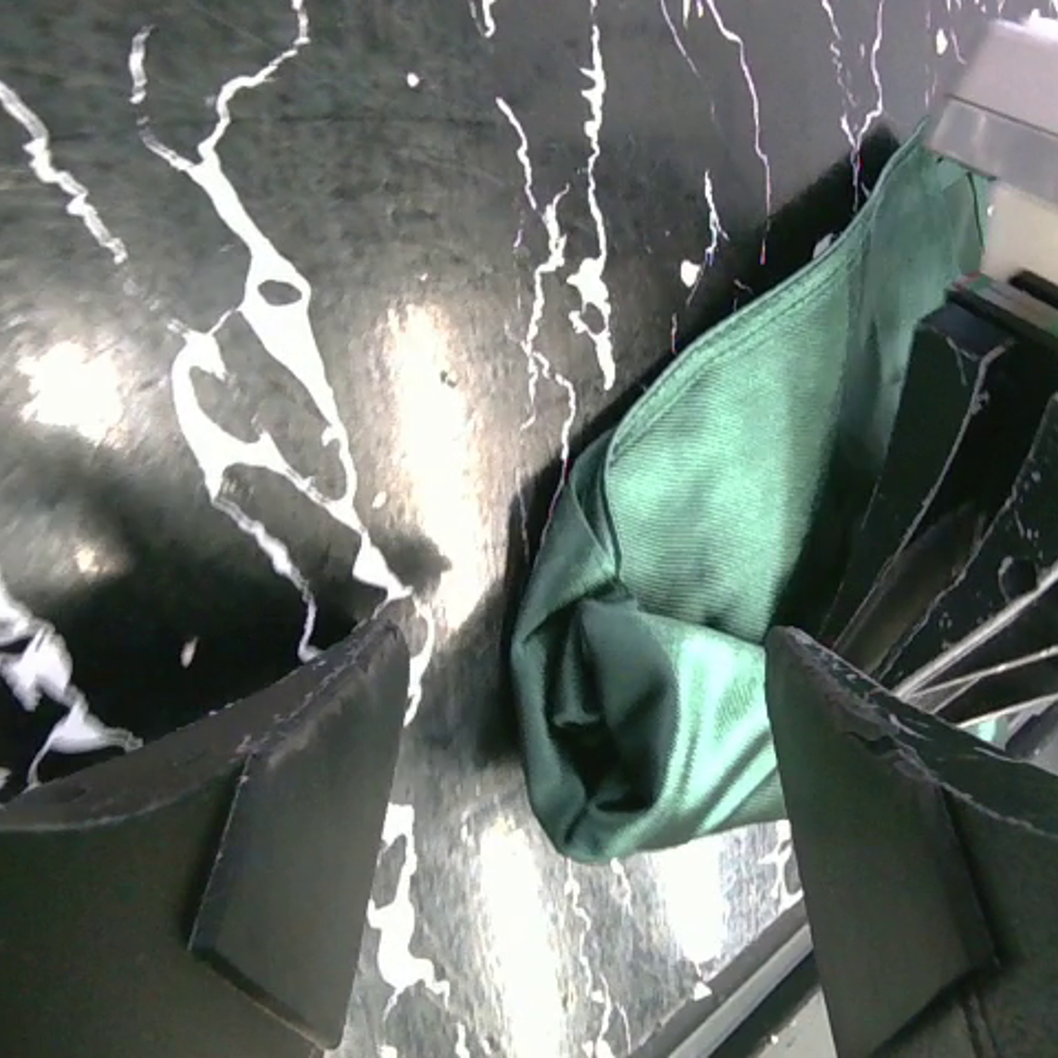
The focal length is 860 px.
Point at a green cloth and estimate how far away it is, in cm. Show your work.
Pixel: (691, 508)
Endpoints: (598, 861), (807, 266)
Size in pixels = sqrt((807 - 598)**2 + (861 - 266)**2) = 631 px
True size ~ 14.7 cm
Distance from the camera = focal length * true size / size in pixels = 860 * 14.7 / 631 = 20.0 cm
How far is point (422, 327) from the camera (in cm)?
15.1
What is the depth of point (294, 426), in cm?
13.8
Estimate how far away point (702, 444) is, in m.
0.200
